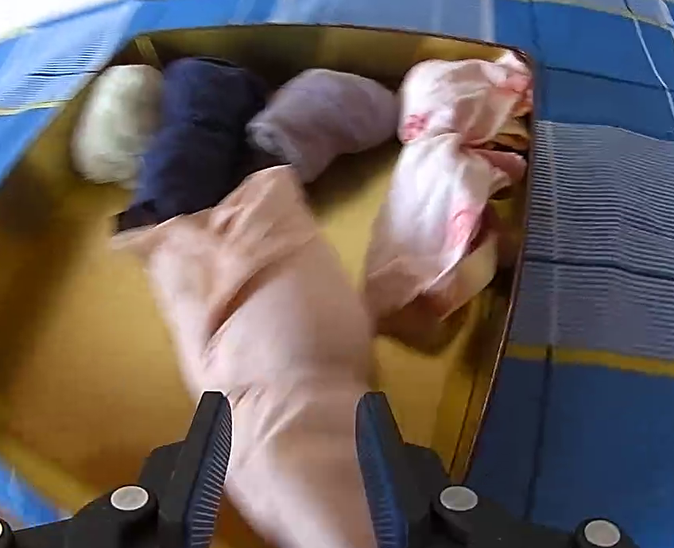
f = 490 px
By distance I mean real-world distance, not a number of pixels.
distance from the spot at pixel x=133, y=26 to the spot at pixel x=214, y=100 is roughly 0.275 meters
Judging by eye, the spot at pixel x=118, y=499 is 0.072 meters from the camera.
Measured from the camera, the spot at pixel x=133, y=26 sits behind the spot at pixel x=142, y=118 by 0.157 meters.
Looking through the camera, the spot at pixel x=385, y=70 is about 0.299 meters away.
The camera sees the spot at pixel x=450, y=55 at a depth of 0.277 meters.
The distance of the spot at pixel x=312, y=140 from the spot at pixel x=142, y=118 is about 0.116 meters.
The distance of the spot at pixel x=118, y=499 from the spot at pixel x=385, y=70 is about 0.293 meters.
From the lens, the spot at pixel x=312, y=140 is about 0.271 meters away.
